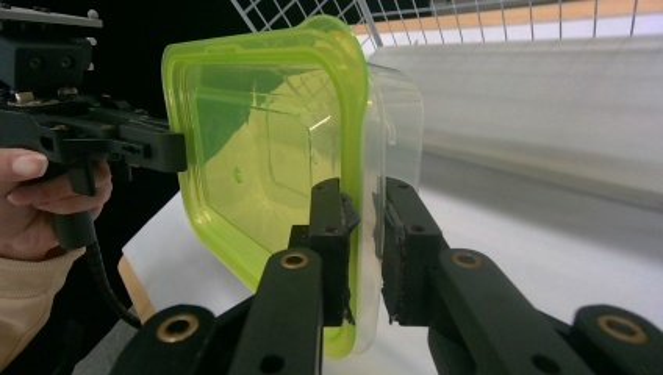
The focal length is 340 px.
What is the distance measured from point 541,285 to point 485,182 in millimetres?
96

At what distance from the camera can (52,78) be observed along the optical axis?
227mm

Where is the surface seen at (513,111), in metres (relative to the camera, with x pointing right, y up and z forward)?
(0.166, 0.069, 0.307)

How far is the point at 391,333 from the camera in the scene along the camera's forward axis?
25.0 centimetres

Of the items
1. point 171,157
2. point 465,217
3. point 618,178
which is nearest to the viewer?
point 171,157

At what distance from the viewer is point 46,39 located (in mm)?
221

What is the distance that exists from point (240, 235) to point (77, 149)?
0.324 feet

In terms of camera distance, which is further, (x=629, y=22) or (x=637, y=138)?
(x=629, y=22)

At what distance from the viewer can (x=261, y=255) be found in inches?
7.90

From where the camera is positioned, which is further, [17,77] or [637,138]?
[637,138]

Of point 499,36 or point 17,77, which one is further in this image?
point 499,36

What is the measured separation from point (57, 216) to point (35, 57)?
0.110 meters

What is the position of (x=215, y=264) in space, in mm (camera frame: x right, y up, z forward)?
(-133, -89, 389)

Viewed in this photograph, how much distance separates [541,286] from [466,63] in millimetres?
259

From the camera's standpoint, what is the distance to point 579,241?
22.7 centimetres

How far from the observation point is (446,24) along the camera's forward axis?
1.442 ft

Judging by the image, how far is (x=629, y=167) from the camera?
0.753 feet

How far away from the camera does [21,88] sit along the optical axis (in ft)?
0.703

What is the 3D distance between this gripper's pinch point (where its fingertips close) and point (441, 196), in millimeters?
210

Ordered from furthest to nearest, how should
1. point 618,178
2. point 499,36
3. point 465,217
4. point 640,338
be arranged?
point 499,36 → point 465,217 → point 618,178 → point 640,338

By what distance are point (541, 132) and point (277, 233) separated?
0.766 ft

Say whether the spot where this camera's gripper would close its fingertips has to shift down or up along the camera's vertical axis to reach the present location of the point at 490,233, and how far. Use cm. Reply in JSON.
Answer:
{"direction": "down", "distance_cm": 2.9}

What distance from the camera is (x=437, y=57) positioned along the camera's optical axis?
413 millimetres

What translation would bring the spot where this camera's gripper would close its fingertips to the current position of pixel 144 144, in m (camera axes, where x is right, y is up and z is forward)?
(-0.114, 0.031, 0.078)

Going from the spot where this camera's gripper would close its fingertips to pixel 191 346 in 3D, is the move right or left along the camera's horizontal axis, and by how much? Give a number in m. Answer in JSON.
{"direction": "left", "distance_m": 0.029}

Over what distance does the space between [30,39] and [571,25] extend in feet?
1.491

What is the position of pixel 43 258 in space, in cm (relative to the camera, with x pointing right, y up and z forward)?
(-24.4, -6.1, 28.5)
